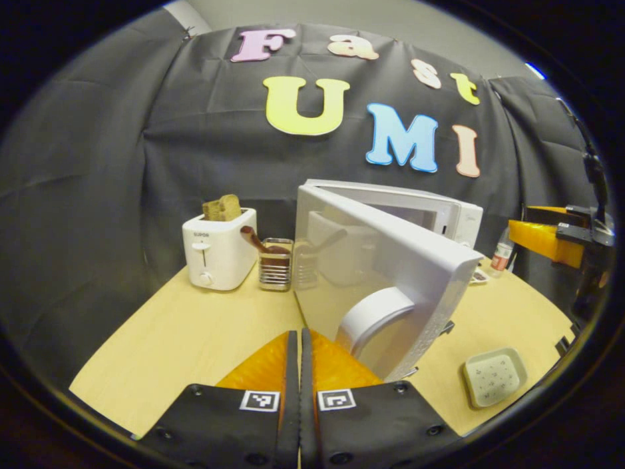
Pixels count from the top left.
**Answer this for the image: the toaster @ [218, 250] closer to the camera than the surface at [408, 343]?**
no

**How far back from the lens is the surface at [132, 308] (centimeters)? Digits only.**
56.8

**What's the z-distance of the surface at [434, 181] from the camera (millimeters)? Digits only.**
891

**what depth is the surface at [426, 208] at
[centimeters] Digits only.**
43.0

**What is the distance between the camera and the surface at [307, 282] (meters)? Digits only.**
0.367

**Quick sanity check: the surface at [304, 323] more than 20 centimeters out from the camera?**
yes

